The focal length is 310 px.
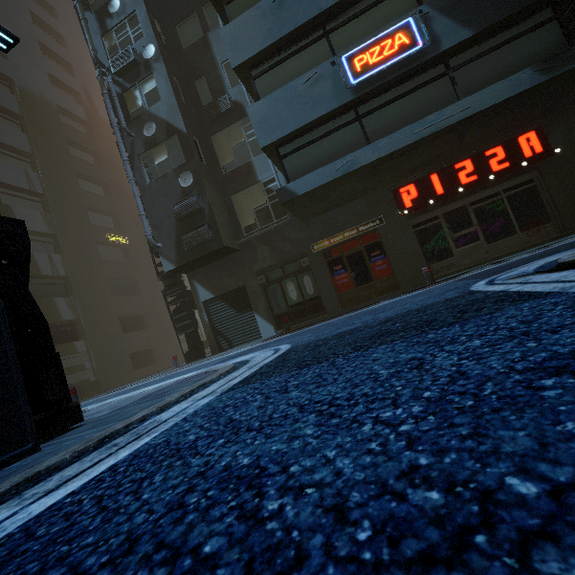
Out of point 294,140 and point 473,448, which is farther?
point 294,140

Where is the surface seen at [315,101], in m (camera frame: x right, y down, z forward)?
(0.86, -5.77, 9.62)

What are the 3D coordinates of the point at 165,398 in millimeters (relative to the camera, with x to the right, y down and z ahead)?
(-1554, 1423, 3885)

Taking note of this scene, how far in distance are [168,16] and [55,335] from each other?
18523 mm

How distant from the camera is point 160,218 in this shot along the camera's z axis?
13058 mm

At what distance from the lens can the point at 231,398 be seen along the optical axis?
238cm

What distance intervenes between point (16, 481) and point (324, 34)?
41.0ft

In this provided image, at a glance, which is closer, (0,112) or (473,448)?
(473,448)

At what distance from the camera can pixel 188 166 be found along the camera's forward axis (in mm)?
12666

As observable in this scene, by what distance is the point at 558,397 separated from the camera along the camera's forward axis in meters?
0.82

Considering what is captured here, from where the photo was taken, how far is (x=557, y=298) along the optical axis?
1.98 metres

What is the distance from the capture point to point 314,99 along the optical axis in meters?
9.63

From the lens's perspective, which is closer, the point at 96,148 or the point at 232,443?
the point at 232,443

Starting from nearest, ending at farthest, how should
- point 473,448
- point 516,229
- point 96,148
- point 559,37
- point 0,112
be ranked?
point 473,448
point 559,37
point 516,229
point 0,112
point 96,148

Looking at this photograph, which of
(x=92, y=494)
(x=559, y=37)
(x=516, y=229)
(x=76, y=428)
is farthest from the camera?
(x=516, y=229)

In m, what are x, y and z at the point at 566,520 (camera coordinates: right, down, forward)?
(0.43, 0.36, 0.47)

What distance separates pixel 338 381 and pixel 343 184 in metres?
9.37

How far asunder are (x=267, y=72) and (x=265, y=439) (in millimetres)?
12148

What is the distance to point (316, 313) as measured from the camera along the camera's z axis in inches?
512

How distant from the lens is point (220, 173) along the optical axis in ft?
45.7

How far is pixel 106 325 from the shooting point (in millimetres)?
21835

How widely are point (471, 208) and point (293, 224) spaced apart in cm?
672

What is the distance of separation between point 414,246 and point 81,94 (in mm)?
33075
